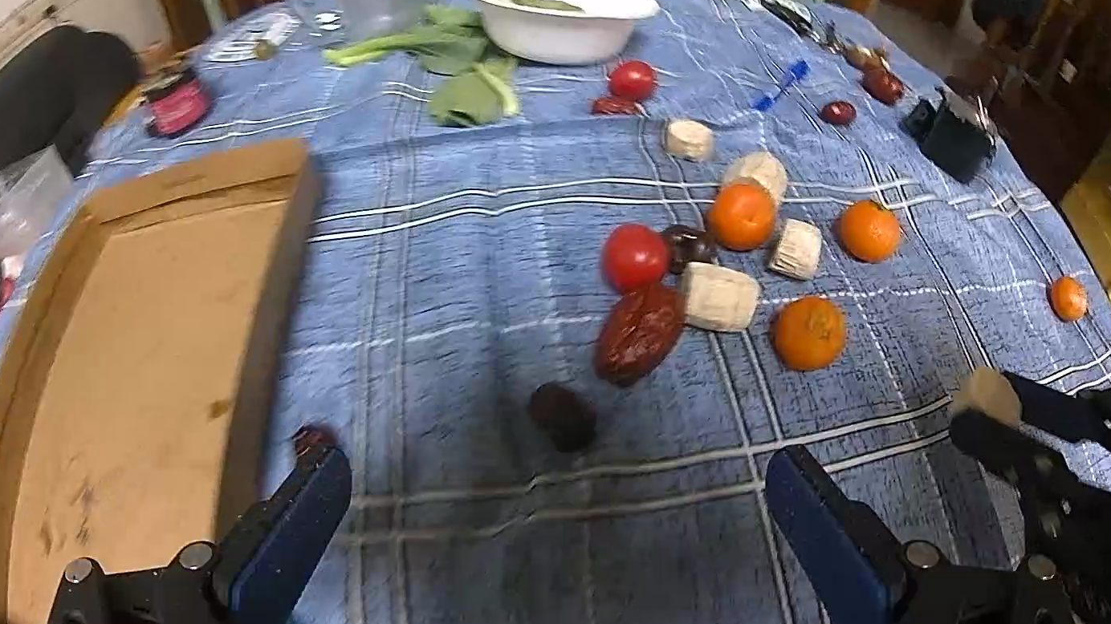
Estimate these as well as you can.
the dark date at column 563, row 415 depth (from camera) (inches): 7
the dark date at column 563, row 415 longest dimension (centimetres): 3
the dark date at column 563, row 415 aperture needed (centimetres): 2
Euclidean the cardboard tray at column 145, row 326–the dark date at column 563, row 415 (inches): 9
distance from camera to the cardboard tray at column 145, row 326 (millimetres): 201
